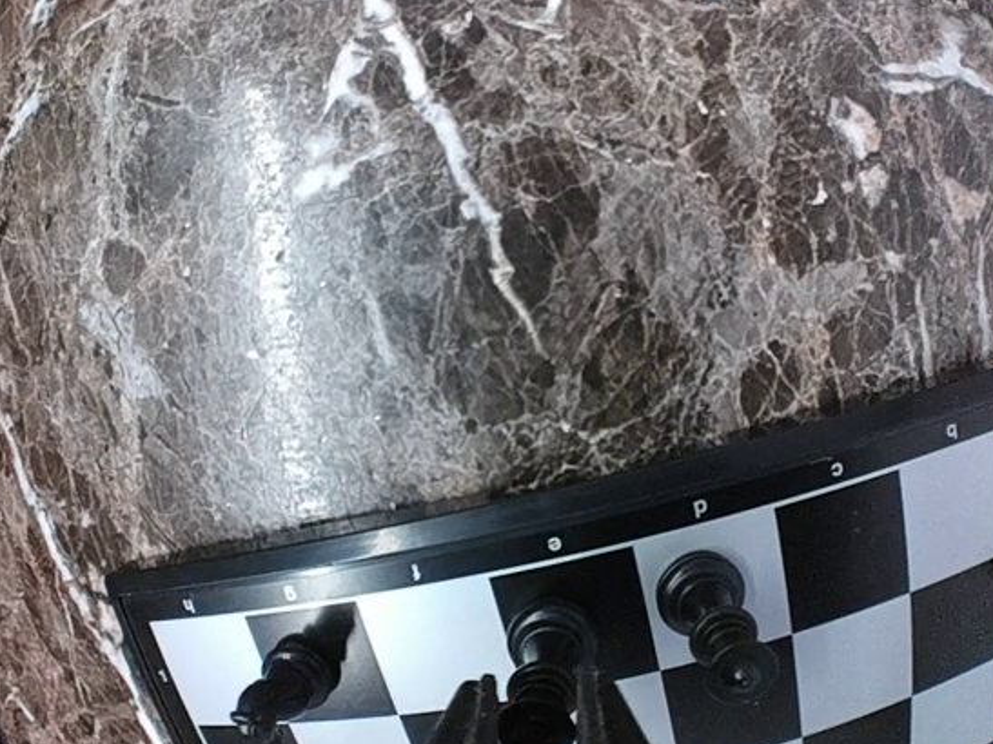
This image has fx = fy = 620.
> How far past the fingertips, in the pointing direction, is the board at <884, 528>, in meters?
0.036
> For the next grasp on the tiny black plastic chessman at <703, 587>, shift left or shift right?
right
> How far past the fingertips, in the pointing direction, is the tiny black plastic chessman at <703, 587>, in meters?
0.026
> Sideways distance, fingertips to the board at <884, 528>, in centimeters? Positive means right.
7.9
